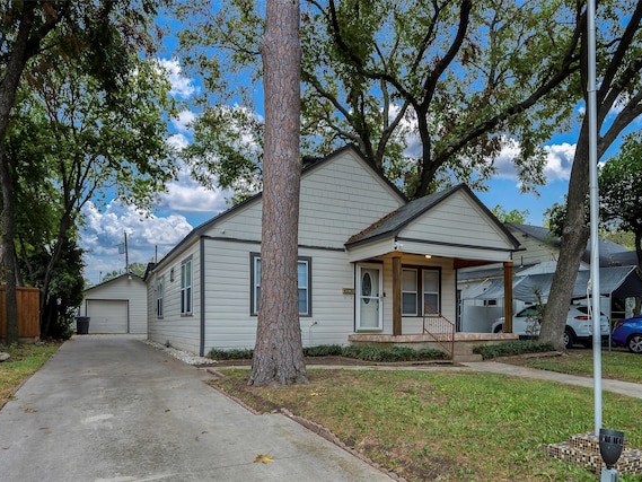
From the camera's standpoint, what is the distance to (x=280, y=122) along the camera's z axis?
7801 mm

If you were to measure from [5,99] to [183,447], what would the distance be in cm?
1141

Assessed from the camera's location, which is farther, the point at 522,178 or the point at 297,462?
the point at 522,178

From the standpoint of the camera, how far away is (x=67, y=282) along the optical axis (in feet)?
70.4

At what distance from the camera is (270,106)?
7899mm

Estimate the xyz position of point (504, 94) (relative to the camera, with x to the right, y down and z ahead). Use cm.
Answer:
(628, -500, 1662)

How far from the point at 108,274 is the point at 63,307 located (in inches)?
1523

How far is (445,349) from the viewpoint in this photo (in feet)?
40.2

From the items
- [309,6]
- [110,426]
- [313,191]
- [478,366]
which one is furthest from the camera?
[309,6]

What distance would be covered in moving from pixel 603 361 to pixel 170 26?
50.4ft

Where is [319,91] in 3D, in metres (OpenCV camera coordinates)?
(-0.04, -5.97, 19.71)

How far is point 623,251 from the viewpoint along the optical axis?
2535cm

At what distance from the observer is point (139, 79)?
17899mm

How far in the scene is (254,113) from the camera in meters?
21.3

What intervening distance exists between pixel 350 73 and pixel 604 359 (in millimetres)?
12520

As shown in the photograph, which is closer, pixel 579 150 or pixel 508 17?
pixel 579 150

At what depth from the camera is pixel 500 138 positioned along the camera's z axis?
18.6 meters

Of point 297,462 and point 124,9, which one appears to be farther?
point 124,9

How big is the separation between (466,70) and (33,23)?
15.2 m

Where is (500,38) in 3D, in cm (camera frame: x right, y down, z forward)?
(688, -774, 1867)

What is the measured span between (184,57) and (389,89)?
27.8ft

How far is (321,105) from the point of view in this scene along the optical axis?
21976 millimetres

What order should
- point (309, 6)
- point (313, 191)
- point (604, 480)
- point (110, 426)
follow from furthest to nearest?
point (309, 6) > point (313, 191) > point (110, 426) > point (604, 480)
